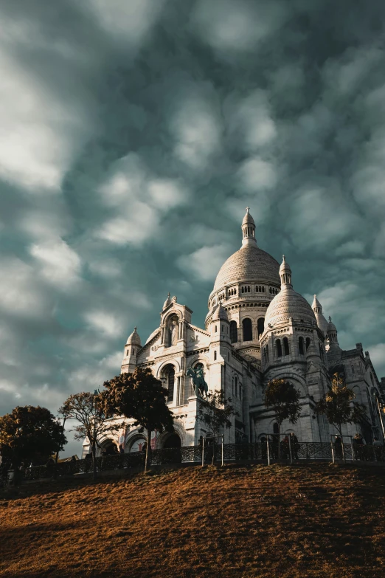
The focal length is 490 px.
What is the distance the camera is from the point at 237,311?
68.6 meters

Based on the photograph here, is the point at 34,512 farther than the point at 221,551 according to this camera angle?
Yes

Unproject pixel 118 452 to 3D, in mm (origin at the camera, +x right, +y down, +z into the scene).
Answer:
(-7183, 15868, 47781)

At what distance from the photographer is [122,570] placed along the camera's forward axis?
19266 millimetres

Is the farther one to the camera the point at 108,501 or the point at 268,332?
the point at 268,332

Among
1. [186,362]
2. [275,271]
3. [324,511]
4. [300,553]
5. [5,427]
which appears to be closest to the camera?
[300,553]

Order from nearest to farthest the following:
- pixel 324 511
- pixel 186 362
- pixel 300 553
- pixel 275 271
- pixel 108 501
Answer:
1. pixel 300 553
2. pixel 324 511
3. pixel 108 501
4. pixel 186 362
5. pixel 275 271

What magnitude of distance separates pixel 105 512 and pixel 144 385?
11860mm

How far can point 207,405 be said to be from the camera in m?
41.5

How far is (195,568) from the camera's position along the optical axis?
18.9 metres

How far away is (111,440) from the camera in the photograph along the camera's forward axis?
4884 cm

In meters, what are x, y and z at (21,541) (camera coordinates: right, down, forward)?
(-8.37, 12.37, 24.17)

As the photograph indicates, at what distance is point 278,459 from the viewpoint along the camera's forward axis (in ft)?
109

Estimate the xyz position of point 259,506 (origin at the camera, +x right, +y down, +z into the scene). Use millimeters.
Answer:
(3356, 10819, 24516)

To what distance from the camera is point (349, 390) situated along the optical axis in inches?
1465

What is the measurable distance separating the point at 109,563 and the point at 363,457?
20.9 metres

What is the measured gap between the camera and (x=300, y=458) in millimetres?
34688

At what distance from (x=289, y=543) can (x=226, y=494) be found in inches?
261

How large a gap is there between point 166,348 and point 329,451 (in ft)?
72.6

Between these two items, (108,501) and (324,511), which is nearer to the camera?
(324,511)

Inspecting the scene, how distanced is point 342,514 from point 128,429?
2793 centimetres

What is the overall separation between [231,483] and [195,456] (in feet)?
23.7

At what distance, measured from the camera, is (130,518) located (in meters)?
25.0
